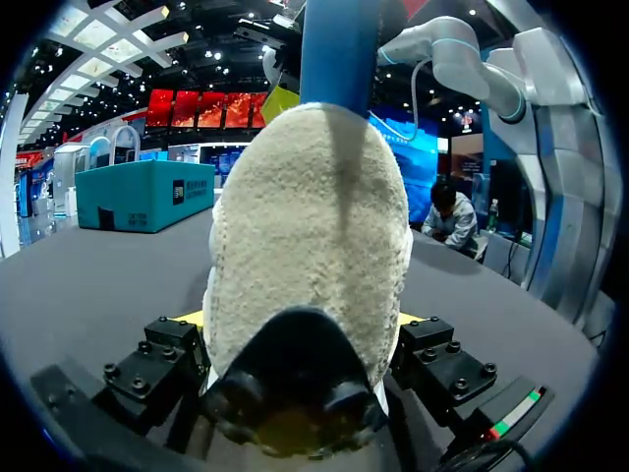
Input: Estimate the camera's range to pixel (200, 111).
Output: 388 centimeters
Input: Pixel (236, 81) is how far from the camera?
Output: 380 centimeters
Input: Is pixel (190, 81) more remote from the camera than pixel (153, 244)? Answer yes or no.
Output: yes
Input: Tell me: pixel (390, 186) or pixel (207, 93), which is nearer the camera?
Output: pixel (390, 186)
